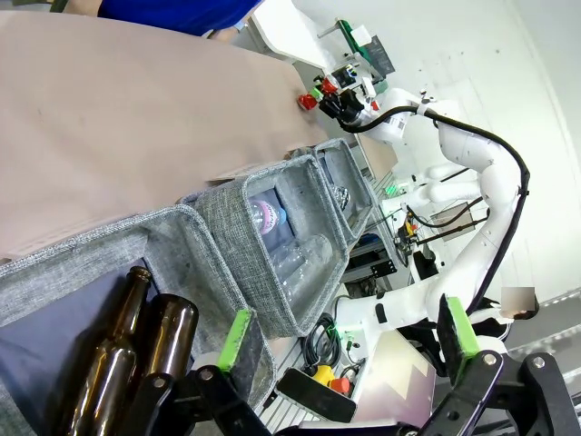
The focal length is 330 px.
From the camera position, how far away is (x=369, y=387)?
0.851 meters

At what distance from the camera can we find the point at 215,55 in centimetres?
64.3

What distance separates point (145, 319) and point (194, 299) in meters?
0.067

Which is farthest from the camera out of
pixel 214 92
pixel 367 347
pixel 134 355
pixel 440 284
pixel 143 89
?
pixel 367 347

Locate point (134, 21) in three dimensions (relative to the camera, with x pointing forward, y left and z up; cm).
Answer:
(46.1, 27.5, 35.7)

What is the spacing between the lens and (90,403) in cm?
21.1

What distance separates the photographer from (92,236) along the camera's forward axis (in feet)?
0.768

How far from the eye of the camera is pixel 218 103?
1.961ft

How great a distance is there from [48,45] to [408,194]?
178.4 centimetres

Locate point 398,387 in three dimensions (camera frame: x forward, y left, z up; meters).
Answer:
(1.018, -0.382, -0.578)

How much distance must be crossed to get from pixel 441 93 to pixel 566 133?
1.271 m

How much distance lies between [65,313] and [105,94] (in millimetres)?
285

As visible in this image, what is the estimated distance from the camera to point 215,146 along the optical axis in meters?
0.549

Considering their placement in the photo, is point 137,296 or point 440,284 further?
point 440,284

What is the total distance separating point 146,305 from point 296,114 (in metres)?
0.756

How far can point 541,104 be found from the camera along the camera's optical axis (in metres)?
2.172

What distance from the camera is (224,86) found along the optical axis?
63.7 cm

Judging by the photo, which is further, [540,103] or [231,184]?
[540,103]

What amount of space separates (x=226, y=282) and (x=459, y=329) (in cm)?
27.4

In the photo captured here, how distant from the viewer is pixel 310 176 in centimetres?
62.5

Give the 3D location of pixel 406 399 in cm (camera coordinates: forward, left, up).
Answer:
(104.2, -42.6, -64.8)

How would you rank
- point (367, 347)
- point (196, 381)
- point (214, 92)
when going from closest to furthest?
point (196, 381), point (214, 92), point (367, 347)

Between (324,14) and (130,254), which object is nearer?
(130,254)
